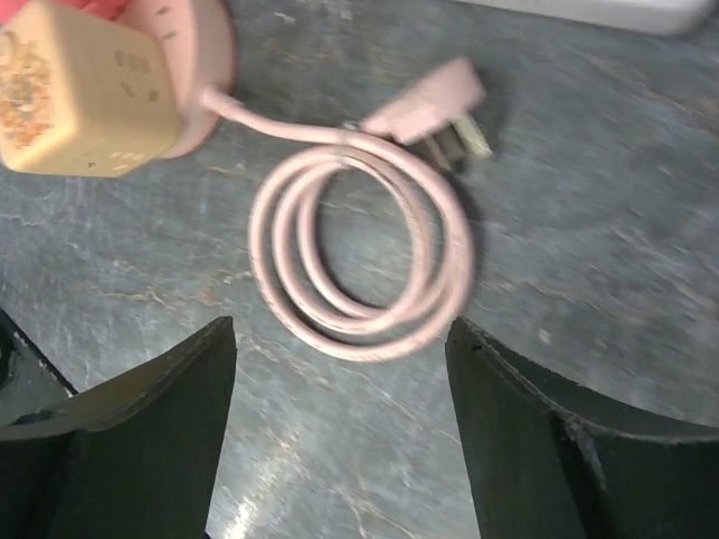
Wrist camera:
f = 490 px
Which of the beige cube plug at column 69, row 91 and the round pink socket at column 210, row 46 is at the front, depth-wise? The beige cube plug.
Depth to point column 334, row 300, please. 23.0 cm.
Is point column 148, row 142 nearer the camera than point column 121, row 482 is? Reply YES or NO. NO.
